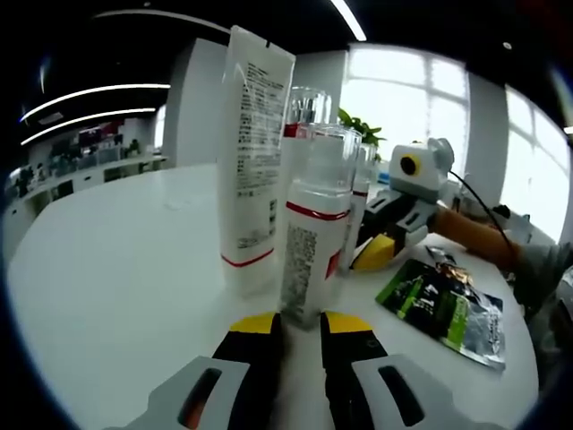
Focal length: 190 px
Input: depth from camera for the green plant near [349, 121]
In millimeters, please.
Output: approximately 894 mm
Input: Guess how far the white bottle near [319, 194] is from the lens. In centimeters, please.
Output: approximately 8.1 cm
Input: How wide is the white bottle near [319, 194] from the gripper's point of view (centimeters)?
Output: approximately 3.0 cm
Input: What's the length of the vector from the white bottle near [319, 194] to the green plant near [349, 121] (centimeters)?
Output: approximately 102.5 cm
